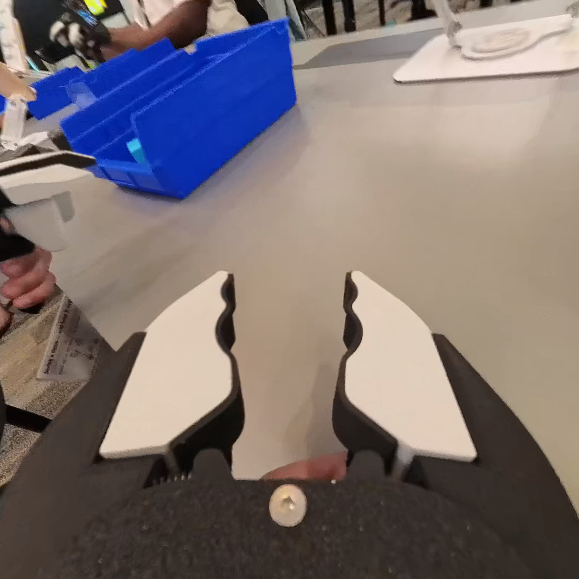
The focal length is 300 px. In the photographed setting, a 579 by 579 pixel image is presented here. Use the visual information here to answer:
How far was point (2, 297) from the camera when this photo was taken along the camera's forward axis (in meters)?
0.273

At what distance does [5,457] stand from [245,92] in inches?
59.09

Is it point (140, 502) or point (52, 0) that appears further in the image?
point (52, 0)

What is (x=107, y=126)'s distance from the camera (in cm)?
46.5

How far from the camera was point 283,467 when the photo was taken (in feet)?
0.506

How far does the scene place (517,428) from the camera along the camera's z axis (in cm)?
6.4

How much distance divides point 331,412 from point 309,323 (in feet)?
0.206

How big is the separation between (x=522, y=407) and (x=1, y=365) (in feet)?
6.738

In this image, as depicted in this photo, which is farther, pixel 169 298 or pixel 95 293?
pixel 95 293

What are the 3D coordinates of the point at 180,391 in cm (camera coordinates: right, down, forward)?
(-2.6, 2.5, 7.2)

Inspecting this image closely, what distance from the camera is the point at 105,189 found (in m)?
0.500

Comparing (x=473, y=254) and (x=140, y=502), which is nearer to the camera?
(x=140, y=502)

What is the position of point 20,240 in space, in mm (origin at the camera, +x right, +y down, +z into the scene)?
(-209, -37, 237)

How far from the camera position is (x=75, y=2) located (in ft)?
2.942

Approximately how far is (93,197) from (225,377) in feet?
1.764

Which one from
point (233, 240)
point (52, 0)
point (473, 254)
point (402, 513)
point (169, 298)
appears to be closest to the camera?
point (402, 513)

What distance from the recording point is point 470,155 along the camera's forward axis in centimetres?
27.7

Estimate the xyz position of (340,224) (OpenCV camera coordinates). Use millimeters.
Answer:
(45, -57, 269)

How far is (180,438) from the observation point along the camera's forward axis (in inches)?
2.44

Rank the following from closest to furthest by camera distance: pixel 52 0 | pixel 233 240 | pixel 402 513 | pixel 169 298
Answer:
pixel 402 513 < pixel 169 298 < pixel 233 240 < pixel 52 0

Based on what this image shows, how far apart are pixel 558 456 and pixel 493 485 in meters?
0.111

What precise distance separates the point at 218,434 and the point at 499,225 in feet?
0.770

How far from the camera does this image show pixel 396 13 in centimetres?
311.8
